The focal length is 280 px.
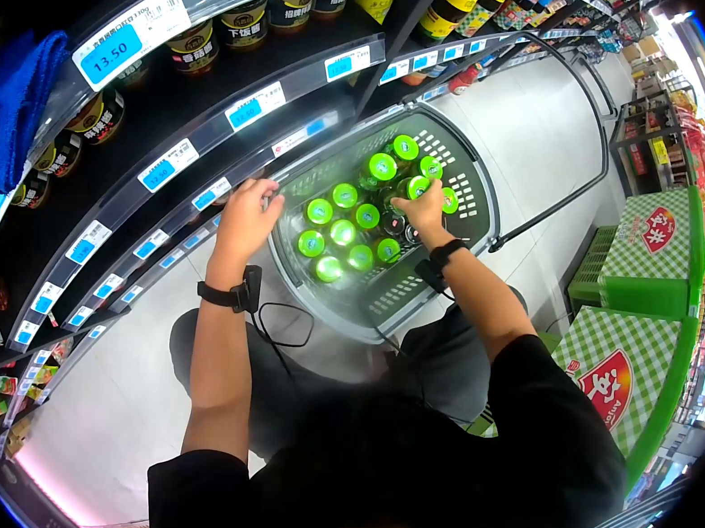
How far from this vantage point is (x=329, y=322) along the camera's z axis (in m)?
0.482

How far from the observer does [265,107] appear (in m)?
0.302

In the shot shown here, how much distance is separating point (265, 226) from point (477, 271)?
312 mm

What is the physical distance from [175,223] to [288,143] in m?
0.277

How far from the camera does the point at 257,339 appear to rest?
43.9 centimetres

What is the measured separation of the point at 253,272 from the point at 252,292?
3.0 cm

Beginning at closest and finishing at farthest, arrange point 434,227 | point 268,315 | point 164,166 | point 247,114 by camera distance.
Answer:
point 164,166
point 247,114
point 434,227
point 268,315

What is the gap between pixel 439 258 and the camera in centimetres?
46.3

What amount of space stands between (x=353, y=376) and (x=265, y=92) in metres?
0.850

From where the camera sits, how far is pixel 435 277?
486 mm

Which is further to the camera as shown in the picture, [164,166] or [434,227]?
[434,227]

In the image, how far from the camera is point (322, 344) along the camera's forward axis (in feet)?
2.795

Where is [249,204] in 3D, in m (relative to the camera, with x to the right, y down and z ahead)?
(-0.139, -0.080, 0.346)

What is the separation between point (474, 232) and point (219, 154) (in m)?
0.574

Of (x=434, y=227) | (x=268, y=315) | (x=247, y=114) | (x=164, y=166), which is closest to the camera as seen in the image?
(x=164, y=166)

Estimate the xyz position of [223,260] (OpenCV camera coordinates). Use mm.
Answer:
(-167, -4, 330)

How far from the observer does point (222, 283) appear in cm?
32.8

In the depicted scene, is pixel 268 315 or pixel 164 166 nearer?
pixel 164 166

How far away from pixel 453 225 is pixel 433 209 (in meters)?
0.240

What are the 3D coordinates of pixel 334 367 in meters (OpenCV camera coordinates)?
(-0.058, 0.341, 0.863)

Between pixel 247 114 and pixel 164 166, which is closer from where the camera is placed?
pixel 164 166

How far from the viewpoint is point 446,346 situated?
0.583 meters

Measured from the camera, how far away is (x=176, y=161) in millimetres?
271
